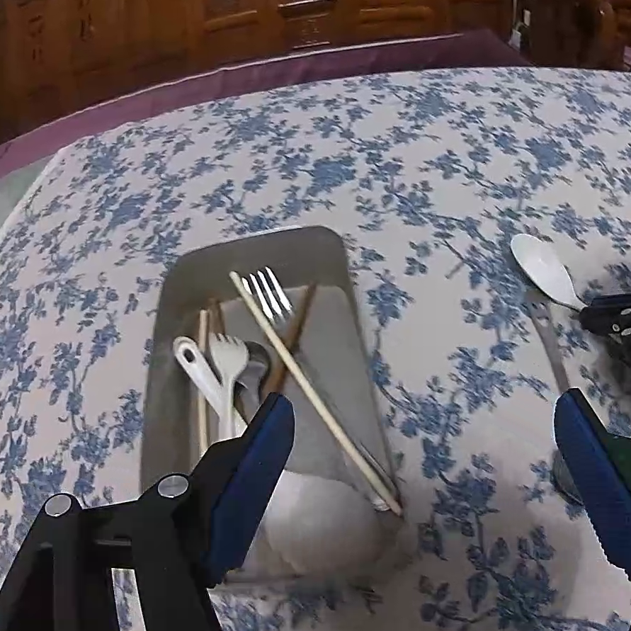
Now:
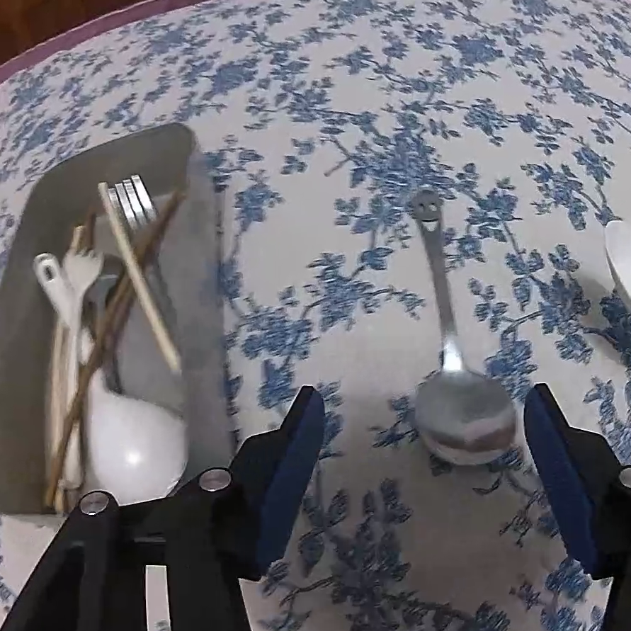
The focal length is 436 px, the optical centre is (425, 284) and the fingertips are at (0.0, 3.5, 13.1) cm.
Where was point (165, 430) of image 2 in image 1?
[340, 502]
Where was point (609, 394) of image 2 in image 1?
out of view
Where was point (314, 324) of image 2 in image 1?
[462, 407]
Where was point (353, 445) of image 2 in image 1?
[505, 502]
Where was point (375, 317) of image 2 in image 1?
[511, 400]
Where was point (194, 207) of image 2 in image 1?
[329, 302]
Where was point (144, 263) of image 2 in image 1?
[292, 352]
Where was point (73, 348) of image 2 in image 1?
[226, 429]
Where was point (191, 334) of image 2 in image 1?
[353, 419]
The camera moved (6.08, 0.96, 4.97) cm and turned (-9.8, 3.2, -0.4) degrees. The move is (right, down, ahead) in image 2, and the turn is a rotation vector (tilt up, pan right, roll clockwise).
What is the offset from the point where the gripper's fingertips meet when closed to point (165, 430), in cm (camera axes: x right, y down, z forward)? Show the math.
Same point in image 1: (340, 502)
Lens distortion: too large to triangulate
Estimated depth ~ 15.3 cm
Right of the camera ~ -11.0 cm
Down from the camera ~ 6.2 cm
Offset = (right, down, depth) - fingertips = (-11.0, 6.2, 15.3) - (0.0, 3.5, 13.1) = (-11.0, 2.7, 2.2) cm
Between the fingers? no
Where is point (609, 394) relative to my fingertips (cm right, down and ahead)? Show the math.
Same point in image 1: out of view, so can't triangulate
Estimated depth ~ 19.4 cm
Right of the camera ~ 8.9 cm
Down from the camera ~ 5.3 cm
Offset = (right, down, depth) - fingertips = (8.9, 5.3, 19.4) - (0.0, 3.5, 13.1) = (8.9, 1.8, 6.3) cm
Between the fingers? no
